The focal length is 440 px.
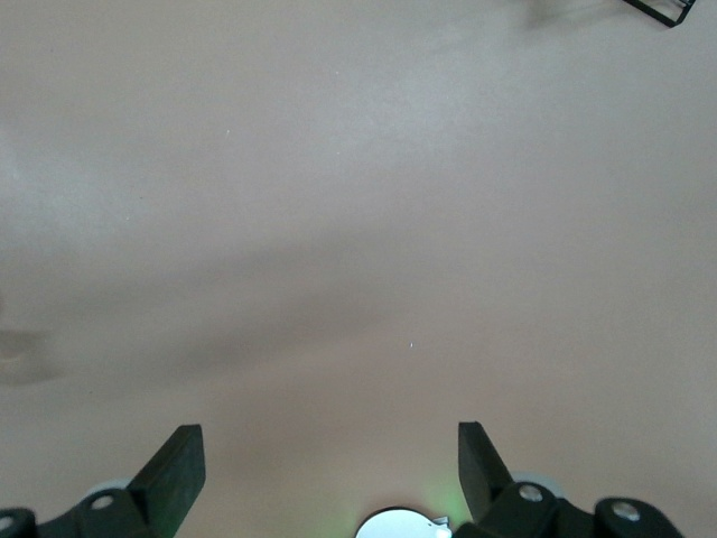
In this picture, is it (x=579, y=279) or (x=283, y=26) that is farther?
(x=579, y=279)

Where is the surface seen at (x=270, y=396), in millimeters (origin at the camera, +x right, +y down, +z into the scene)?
(-142, 196, 676)

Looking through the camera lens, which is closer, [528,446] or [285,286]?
[285,286]

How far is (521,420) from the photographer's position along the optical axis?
0.693 meters

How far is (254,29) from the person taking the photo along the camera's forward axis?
1.832ft

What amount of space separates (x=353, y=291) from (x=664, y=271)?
1.526ft

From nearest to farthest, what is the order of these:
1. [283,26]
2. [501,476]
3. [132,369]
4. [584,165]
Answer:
1. [501,476]
2. [283,26]
3. [584,165]
4. [132,369]

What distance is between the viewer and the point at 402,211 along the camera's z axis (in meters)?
0.615

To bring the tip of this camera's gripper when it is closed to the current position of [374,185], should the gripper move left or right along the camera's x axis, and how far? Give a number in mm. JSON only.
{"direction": "right", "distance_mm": 29}

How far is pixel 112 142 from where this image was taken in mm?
587

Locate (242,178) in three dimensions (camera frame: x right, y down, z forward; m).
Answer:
(-0.165, -0.128, 0.602)

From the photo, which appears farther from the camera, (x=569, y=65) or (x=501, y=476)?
(x=569, y=65)

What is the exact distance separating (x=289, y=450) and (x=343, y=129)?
0.503 m

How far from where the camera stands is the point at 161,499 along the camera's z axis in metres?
0.118

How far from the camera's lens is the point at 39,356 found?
0.654 metres

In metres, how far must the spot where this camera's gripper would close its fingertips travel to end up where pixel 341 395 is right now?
0.532

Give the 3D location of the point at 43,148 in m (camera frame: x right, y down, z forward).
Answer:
(-0.435, -0.167, 0.587)

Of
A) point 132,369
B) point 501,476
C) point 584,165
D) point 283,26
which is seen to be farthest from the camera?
point 132,369

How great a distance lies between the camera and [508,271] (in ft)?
2.091

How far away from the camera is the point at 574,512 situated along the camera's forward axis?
0.343 ft

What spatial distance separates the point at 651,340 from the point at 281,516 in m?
0.662

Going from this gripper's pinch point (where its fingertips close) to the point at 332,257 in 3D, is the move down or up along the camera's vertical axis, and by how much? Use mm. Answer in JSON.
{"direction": "up", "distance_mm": 79}

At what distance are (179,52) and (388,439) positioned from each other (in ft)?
2.100

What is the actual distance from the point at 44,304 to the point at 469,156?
65.5cm

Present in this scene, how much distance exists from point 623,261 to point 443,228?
0.275 m

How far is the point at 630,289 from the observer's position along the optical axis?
2.119 ft

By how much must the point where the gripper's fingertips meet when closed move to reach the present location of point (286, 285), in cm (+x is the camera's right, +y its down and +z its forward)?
(-9.9, -3.9, 47.3)
